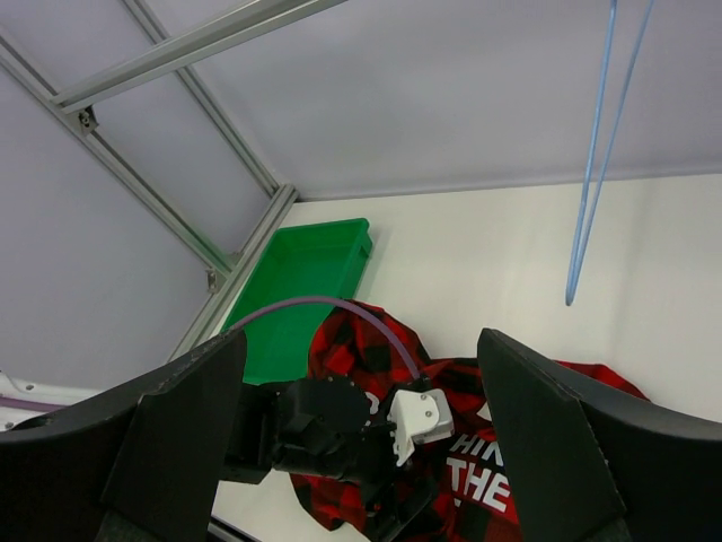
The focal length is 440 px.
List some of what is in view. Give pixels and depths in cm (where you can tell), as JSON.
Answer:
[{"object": "shirt", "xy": [460, 402], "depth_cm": 56.9}, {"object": "hanger", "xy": [592, 158]}, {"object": "container", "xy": [299, 282], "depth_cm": 94.1}]

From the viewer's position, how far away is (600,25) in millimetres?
598

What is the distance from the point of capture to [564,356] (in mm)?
595

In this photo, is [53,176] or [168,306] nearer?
[53,176]

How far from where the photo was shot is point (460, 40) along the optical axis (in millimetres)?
689

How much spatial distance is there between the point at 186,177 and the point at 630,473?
3.416 ft

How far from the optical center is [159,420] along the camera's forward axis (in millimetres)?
87

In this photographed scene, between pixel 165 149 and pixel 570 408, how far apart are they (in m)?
1.01

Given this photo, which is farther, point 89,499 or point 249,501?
point 249,501

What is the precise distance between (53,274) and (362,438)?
25.24 inches

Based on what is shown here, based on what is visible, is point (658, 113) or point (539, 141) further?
point (539, 141)

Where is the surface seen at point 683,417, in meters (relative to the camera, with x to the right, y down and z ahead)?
(0.053, 0.023, 0.073)

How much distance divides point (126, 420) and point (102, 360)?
35.55 inches

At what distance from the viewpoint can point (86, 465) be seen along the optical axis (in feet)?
0.21

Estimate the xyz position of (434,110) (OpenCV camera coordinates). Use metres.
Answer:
(0.128, -0.305, 0.812)

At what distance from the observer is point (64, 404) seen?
1.211 feet

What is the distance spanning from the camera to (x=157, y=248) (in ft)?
2.96

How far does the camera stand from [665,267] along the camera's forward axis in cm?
61.4
